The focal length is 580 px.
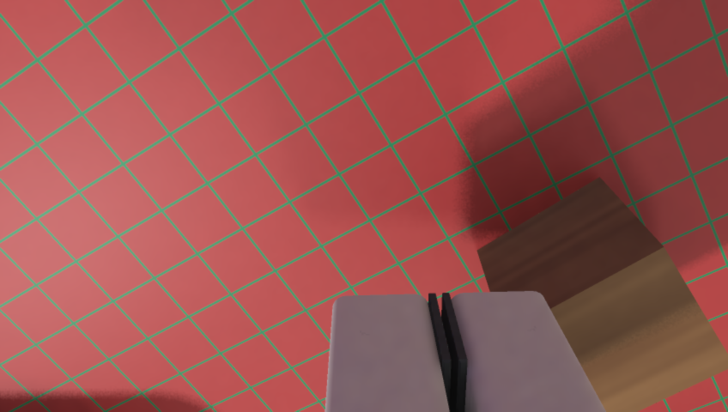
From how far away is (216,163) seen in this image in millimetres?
105

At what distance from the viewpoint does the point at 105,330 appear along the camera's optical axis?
0.398 ft

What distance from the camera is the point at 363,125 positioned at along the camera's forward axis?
10.2 cm

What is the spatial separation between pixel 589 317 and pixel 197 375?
8.2cm

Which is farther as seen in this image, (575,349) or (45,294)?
(45,294)

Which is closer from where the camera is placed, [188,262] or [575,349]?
[575,349]

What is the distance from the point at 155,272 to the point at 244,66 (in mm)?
46

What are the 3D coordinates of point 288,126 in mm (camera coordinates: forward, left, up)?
(102, 13, 14)

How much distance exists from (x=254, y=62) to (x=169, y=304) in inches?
2.09

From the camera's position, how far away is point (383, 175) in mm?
105

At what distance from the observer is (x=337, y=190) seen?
10.7cm

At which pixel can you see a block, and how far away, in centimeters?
[609, 297], 8.5 centimeters

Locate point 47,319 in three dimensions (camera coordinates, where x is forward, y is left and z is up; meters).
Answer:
(0.120, 0.065, -0.023)

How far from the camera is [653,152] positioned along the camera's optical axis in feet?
0.337

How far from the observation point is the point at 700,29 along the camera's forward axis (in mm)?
94

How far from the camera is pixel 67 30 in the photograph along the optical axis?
0.096m

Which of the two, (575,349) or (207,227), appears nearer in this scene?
(575,349)
